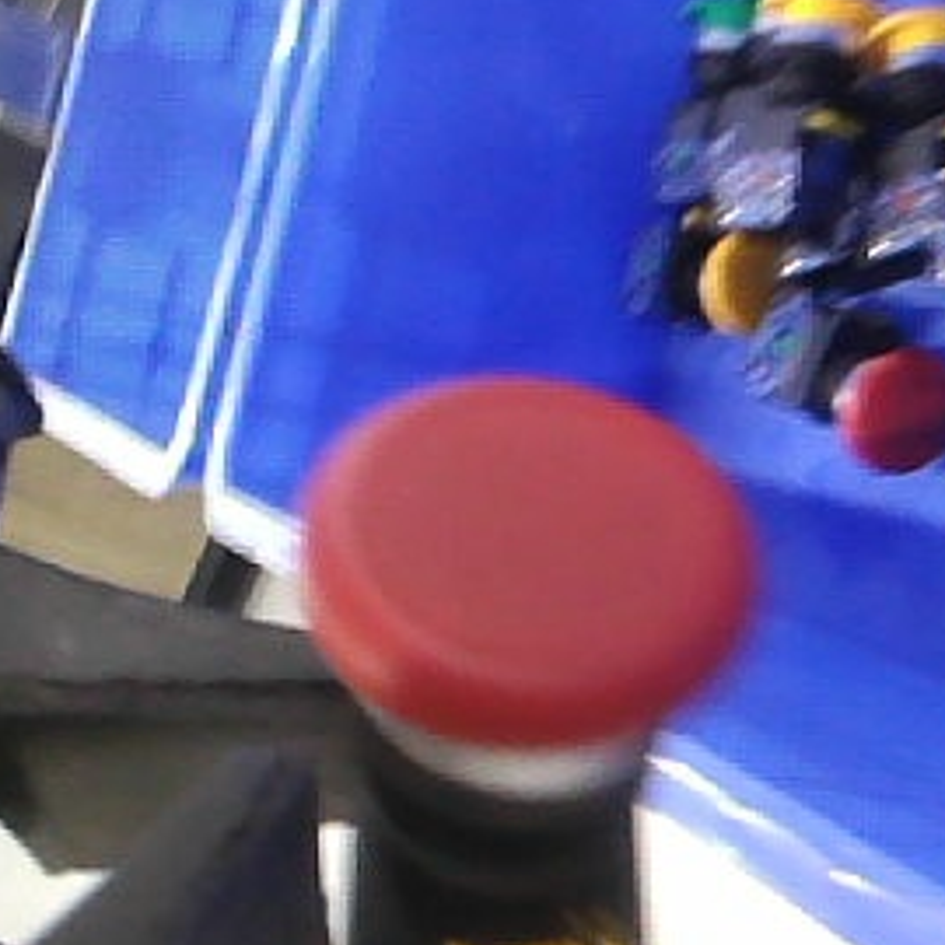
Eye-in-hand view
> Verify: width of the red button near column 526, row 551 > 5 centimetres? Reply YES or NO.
NO
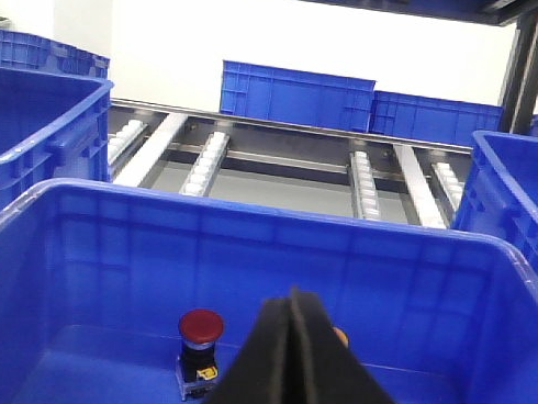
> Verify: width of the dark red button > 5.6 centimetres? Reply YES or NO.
NO
